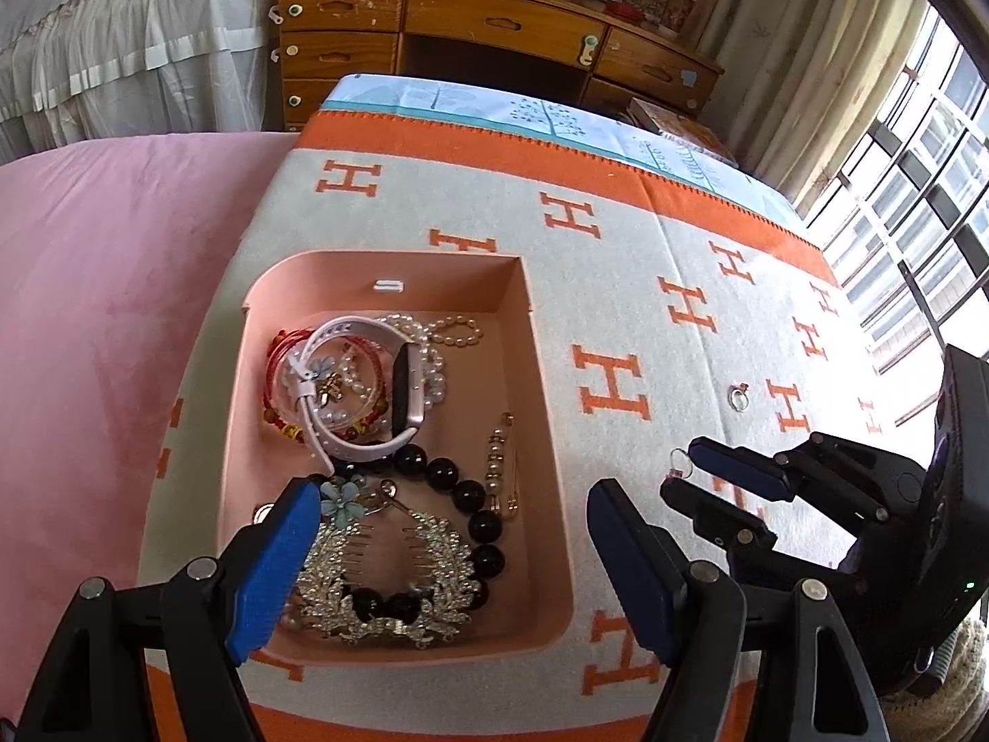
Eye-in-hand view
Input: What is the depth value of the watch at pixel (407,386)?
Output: 17.6 cm.
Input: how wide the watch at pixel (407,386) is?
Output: 5.7 cm.
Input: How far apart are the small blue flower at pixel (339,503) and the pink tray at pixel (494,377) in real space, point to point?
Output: 10.4 cm.
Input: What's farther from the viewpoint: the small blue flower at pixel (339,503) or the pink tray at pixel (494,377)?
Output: The pink tray.
